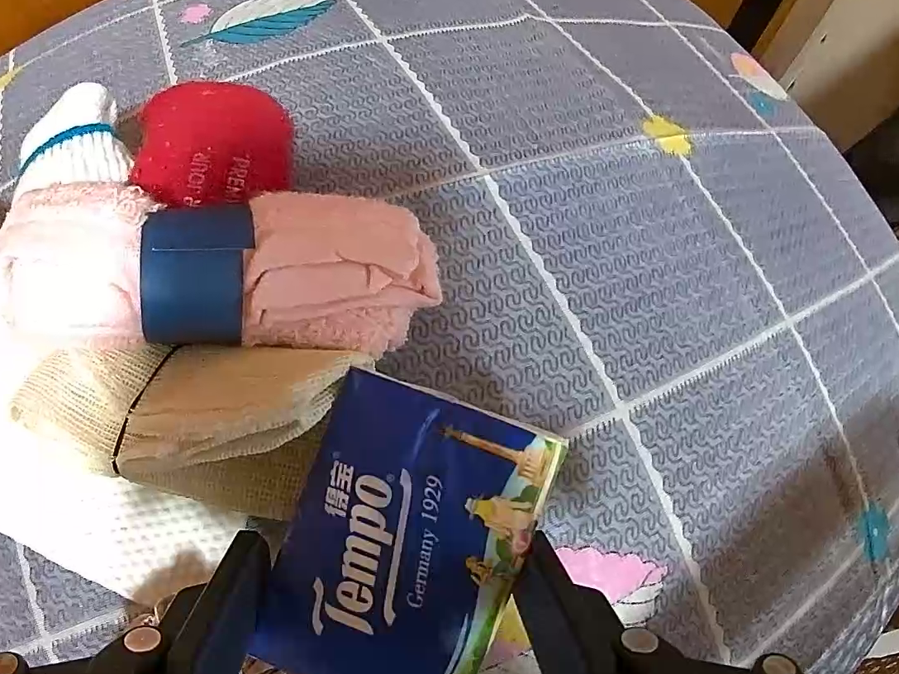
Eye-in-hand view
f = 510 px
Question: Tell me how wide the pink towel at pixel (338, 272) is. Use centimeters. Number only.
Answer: 5.0

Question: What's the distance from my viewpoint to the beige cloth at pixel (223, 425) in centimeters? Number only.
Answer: 11.4

